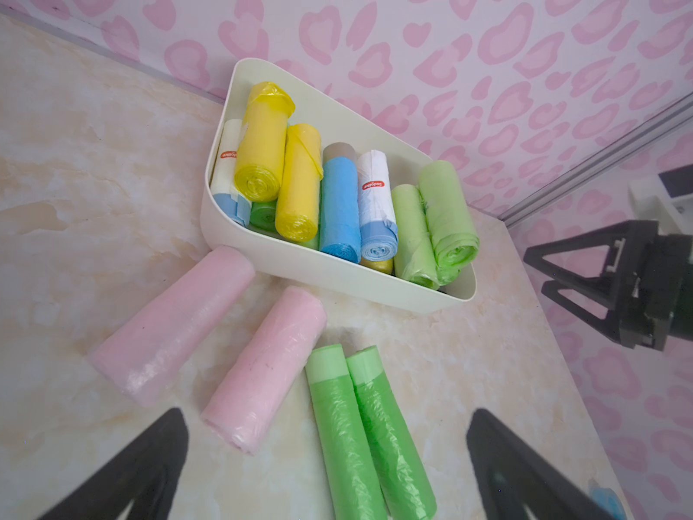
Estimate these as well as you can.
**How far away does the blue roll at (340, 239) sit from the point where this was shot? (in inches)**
11.5 inches

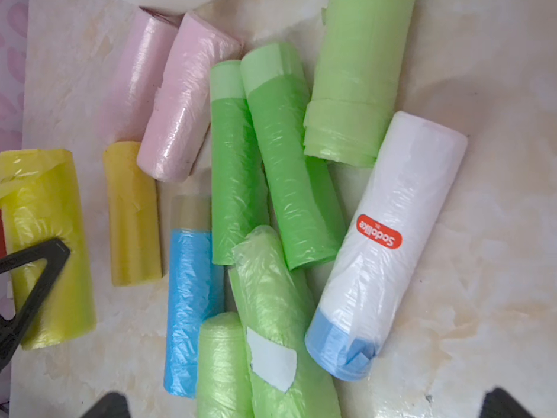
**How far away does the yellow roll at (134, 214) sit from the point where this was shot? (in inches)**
14.7 inches

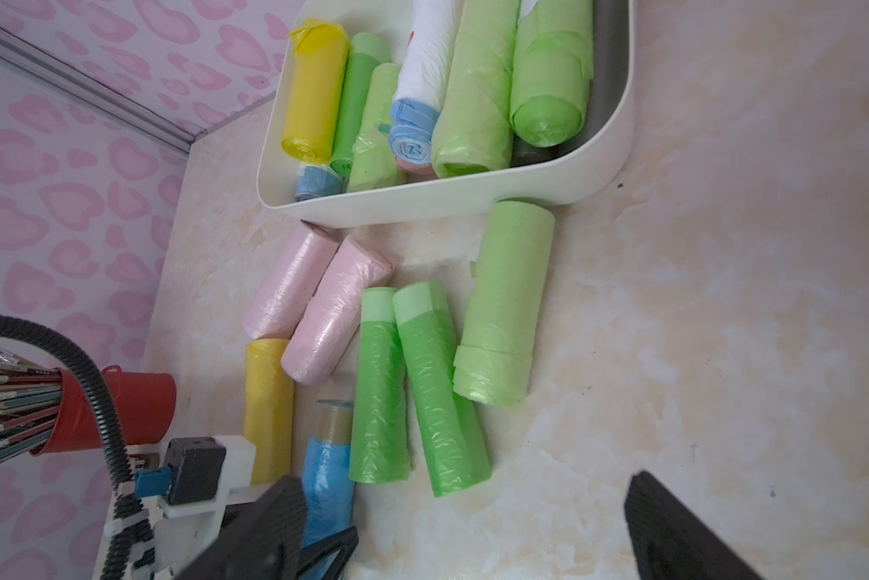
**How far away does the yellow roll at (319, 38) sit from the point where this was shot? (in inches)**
14.8 inches

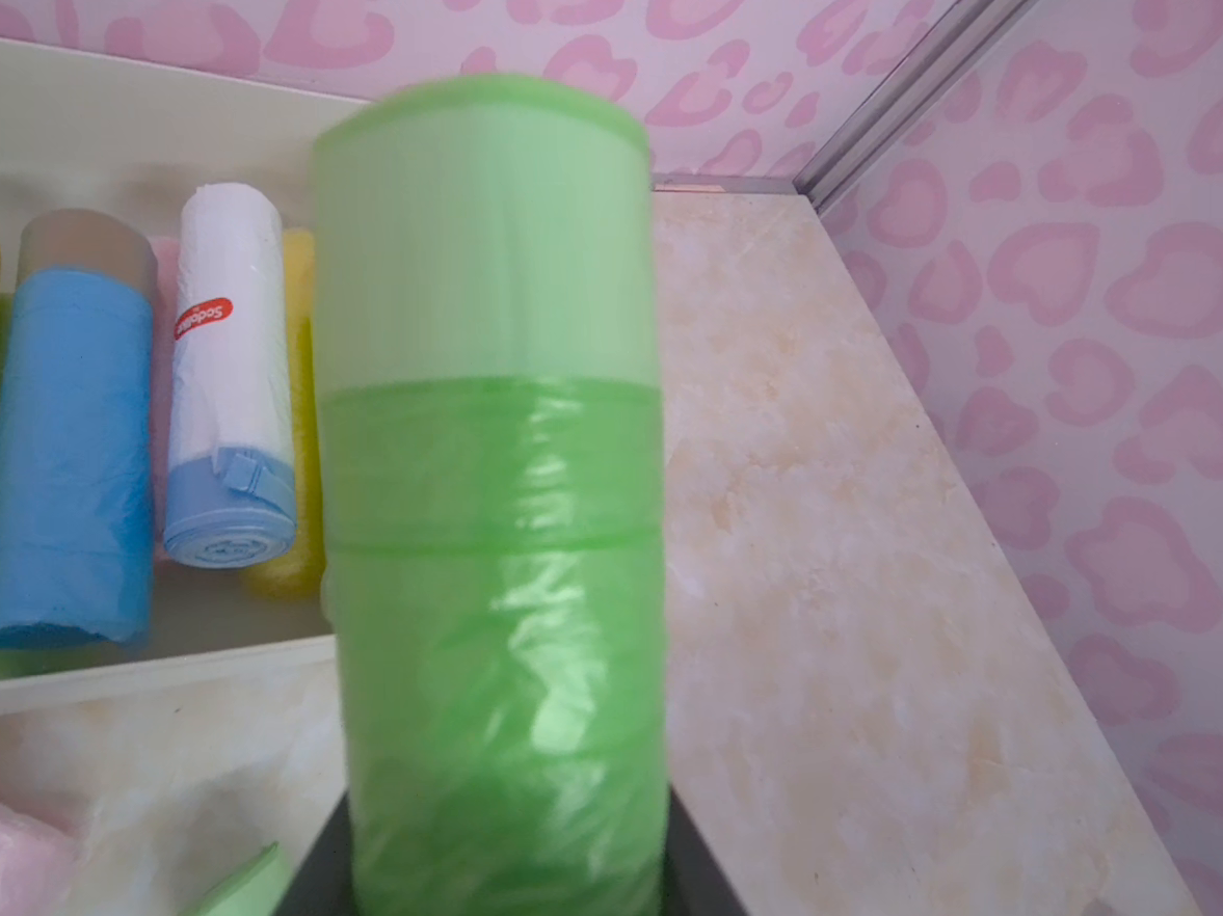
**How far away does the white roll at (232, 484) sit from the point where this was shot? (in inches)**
9.4 inches

